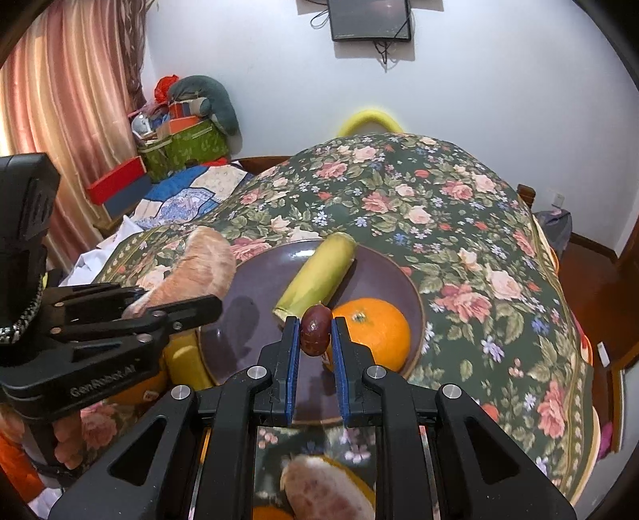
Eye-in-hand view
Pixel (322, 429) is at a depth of 14 centimetres.
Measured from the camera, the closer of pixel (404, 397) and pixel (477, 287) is pixel (404, 397).
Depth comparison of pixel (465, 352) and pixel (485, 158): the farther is pixel (485, 158).
